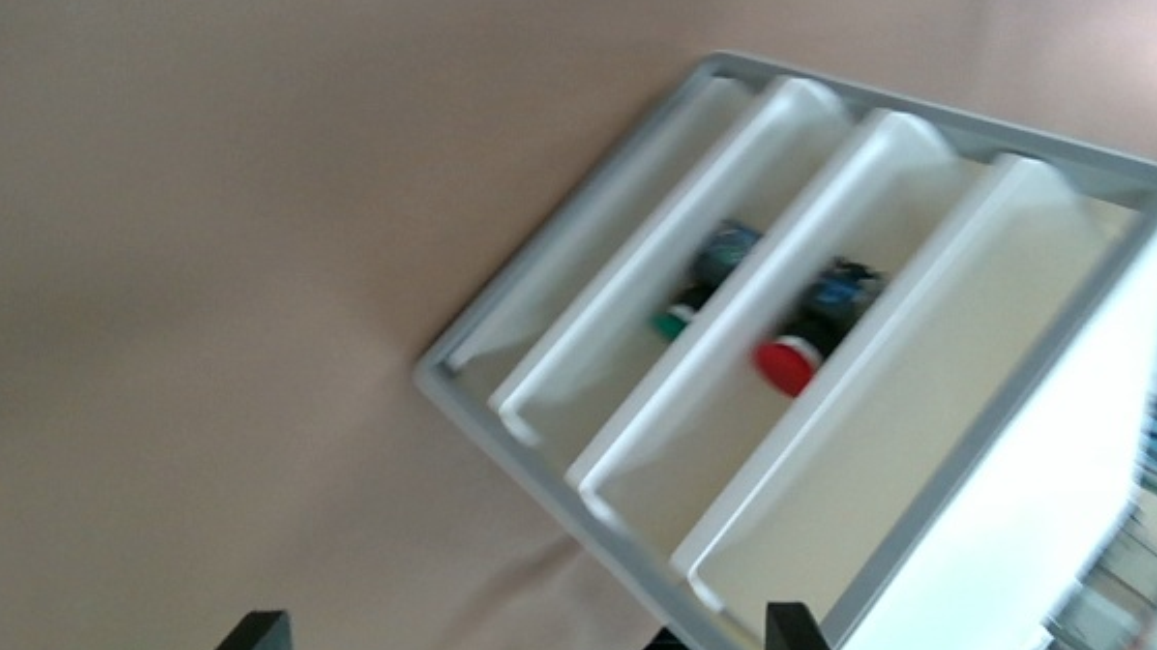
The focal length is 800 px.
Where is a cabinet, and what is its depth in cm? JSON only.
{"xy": [992, 499], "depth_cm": 33.2}
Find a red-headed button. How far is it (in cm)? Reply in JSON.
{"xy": [789, 363], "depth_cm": 41.1}
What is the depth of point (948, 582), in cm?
34.6
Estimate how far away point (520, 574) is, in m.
0.66
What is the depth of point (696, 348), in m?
0.39
